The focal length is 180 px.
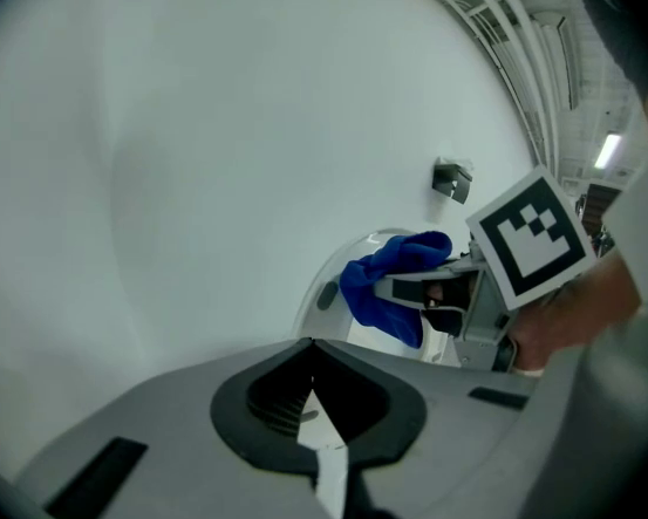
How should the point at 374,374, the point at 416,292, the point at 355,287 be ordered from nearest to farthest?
the point at 374,374 → the point at 416,292 → the point at 355,287

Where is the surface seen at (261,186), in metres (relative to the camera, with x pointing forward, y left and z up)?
(0.397, 0.151, 0.179)

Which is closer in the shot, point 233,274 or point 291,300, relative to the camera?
point 233,274

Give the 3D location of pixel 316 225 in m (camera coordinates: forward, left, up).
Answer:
(0.487, 0.019, 0.095)

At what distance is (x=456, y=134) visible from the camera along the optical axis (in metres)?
0.60

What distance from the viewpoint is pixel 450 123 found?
0.57 meters

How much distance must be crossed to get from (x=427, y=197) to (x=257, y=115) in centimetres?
64.6

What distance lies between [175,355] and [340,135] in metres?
0.85

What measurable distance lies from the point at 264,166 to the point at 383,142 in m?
0.38

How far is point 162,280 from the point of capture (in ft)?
1.18

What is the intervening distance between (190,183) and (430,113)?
2.796 ft

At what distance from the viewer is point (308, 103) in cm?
36.5

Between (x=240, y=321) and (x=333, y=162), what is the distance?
535 mm

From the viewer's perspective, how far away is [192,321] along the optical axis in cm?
42.5

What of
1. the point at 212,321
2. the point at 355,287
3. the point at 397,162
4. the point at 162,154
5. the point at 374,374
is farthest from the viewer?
the point at 397,162

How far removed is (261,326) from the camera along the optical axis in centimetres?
52.0

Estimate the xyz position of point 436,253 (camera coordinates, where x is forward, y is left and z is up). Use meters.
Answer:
(0.151, -0.104, 0.005)

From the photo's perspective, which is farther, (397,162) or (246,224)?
(397,162)

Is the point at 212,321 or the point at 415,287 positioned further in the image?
the point at 212,321

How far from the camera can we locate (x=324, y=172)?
446 mm

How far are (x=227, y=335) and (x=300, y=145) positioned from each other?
23.15 inches

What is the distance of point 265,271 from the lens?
0.47 m

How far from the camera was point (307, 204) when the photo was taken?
45.7cm
